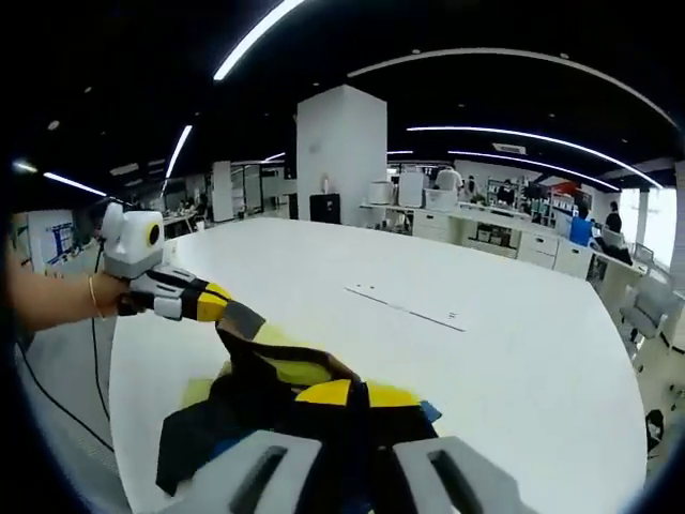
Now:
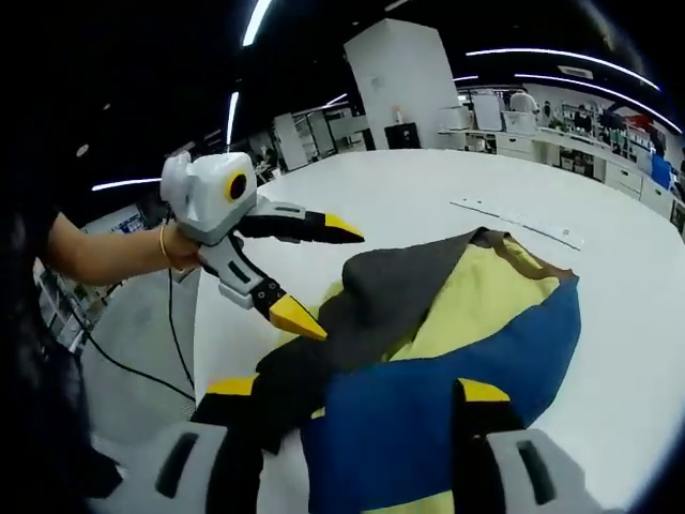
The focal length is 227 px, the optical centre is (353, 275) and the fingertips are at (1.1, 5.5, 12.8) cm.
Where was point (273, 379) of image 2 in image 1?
[176, 435]
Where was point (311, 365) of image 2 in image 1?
[205, 427]
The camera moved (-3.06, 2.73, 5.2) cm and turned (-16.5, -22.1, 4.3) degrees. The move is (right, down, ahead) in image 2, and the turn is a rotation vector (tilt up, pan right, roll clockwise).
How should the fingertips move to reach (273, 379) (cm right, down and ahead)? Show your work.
In image 1: (176, 435)
Lens distortion: too large to triangulate
Depth by eye ≈ 20.2 cm
Right of the camera ≈ -8.1 cm
Down from the camera ≈ 10.6 cm
Offset = (right, down, depth) - fingertips = (-8.1, 10.6, 20.2) - (1.1, 5.5, 12.8) = (-9.2, 5.1, 7.4) cm
Between the fingers? no
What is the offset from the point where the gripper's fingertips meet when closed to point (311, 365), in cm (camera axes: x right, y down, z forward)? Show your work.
In image 1: (205, 427)
Lens distortion: too large to triangulate
Depth by eye ≈ 20.5 cm
Right of the camera ≈ -4.0 cm
Down from the camera ≈ 8.8 cm
Offset = (right, down, depth) - fingertips = (-4.0, 8.8, 20.5) - (1.1, 5.5, 12.8) = (-5.1, 3.3, 7.7) cm
Between the fingers? no
